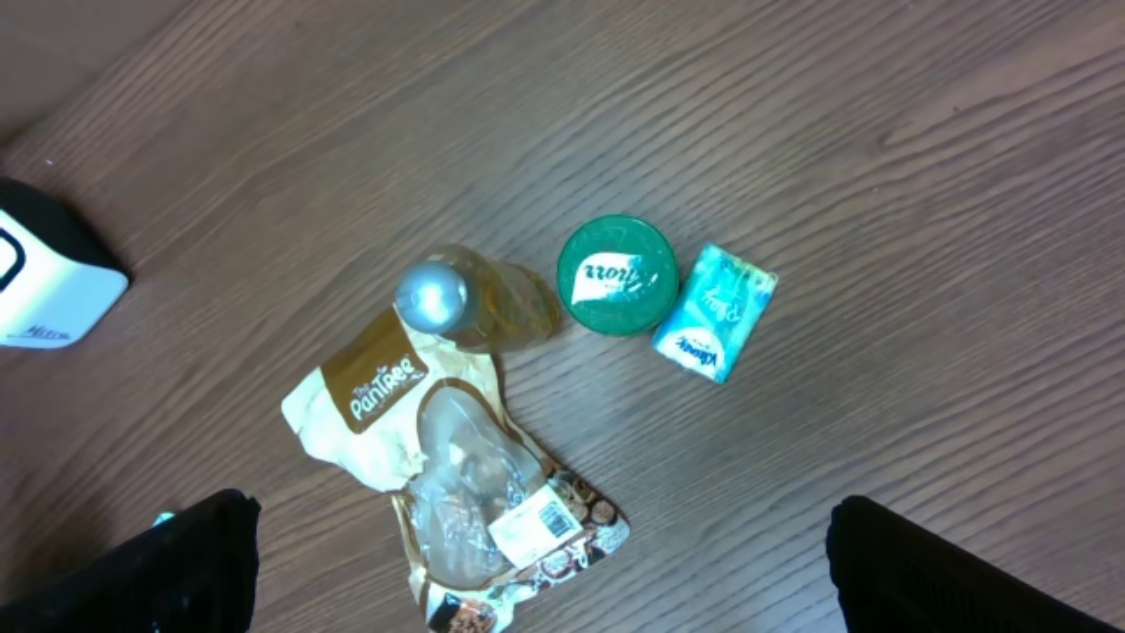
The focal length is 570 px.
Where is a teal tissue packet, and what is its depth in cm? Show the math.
Location: (712, 313)
Edges: (684, 368), (743, 260)
Size in pixels = √((743 − 684)² + (368 − 260)²) = 123 px
True size ≈ 7.5 cm
Depth = focal length × true size ÷ size in pixels = 570 × 7.5 ÷ 123 = 34.8 cm
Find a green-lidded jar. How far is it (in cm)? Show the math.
Location: (616, 276)
Edges: (556, 275), (679, 275)
Size in pixels = 679 − 556 = 123 px
True size ≈ 6.5 cm
Depth = focal length × true size ÷ size in pixels = 570 × 6.5 ÷ 123 = 30.1 cm
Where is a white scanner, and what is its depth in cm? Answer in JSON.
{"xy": [44, 264], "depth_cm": 40.1}
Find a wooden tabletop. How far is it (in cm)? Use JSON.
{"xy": [914, 160], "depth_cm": 35.5}
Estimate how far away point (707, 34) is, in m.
0.379
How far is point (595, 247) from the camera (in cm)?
30.2
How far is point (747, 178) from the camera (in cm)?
37.3
